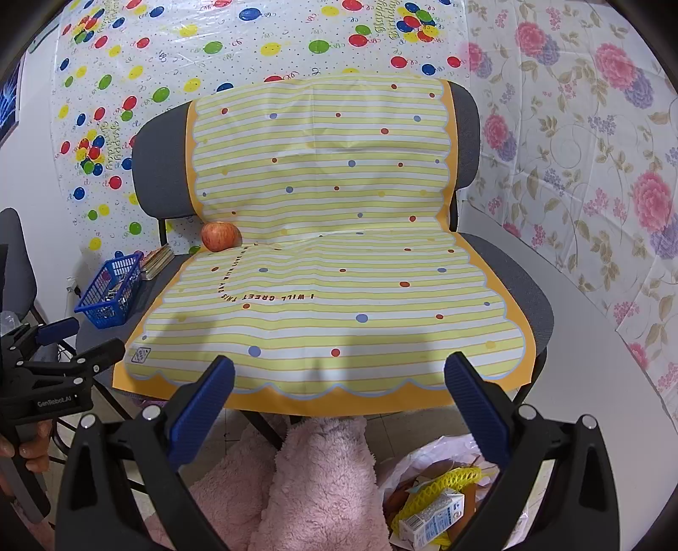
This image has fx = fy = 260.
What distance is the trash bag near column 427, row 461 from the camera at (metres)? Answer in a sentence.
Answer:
In this image, the depth of the trash bag near column 427, row 461 is roughly 0.345 metres.
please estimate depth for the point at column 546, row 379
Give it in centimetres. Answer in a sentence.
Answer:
Measured from the camera, the point at column 546, row 379 is 52.5 centimetres away.
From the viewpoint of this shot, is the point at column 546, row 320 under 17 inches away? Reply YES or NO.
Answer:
YES
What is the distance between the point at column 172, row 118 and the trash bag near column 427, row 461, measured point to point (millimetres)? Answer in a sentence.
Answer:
As the crow flies, the point at column 172, row 118 to the trash bag near column 427, row 461 is 868 millimetres.
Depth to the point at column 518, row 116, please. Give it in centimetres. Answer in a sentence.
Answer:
From the lens, the point at column 518, row 116 is about 44.9 centimetres away.
